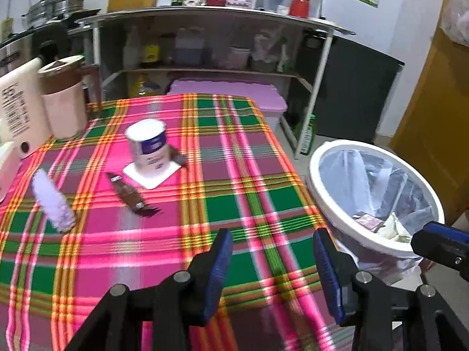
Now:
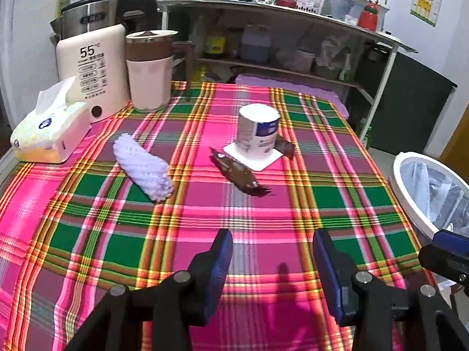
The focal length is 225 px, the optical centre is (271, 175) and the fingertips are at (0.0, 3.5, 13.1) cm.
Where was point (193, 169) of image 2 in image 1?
[95, 195]
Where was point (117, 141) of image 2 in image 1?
[35, 177]
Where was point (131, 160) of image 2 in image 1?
[43, 195]
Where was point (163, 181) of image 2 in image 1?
[64, 213]
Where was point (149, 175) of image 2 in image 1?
[52, 209]
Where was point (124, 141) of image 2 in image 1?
[39, 177]
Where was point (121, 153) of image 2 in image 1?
[37, 189]
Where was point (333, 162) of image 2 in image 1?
[235, 167]
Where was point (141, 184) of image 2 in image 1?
[49, 217]
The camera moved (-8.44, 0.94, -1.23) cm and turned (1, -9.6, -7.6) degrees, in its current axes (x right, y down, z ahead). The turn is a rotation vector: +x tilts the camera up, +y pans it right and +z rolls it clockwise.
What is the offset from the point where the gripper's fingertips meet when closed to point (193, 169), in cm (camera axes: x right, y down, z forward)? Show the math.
In image 1: (95, 195)
Lens distortion: too large to triangulate
Depth by eye: about 25.3 cm
Right of the camera: about -9.1 cm
Down from the camera: about -0.8 cm
Offset = (right, down, depth) - fingertips = (-9.1, -0.8, 25.3) - (0.0, 3.5, 13.1) = (-9.1, -4.3, 12.2) cm
Would closing now pinch that exact spot? no
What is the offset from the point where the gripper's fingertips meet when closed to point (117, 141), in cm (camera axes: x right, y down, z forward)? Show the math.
In image 1: (35, 177)
Lens distortion: too large to triangulate
Depth by eye: about 22.6 cm
Right of the camera: about -18.7 cm
Down from the camera: about -4.2 cm
Offset = (right, down, depth) - fingertips = (-18.7, -4.2, 22.6) - (0.0, 3.5, 13.1) = (-18.7, -7.7, 9.5) cm
Would closing now pinch that exact spot? no
